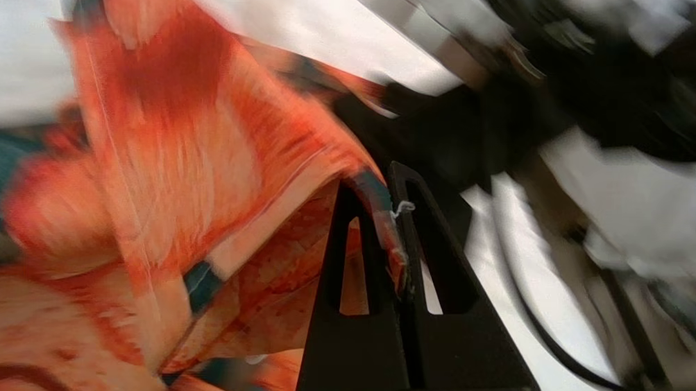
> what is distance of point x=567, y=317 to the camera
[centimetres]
approximately 52.5 centimetres
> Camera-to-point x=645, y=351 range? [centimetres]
approximately 135.6 centimetres
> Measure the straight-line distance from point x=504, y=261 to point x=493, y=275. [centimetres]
approximately 3.2 centimetres
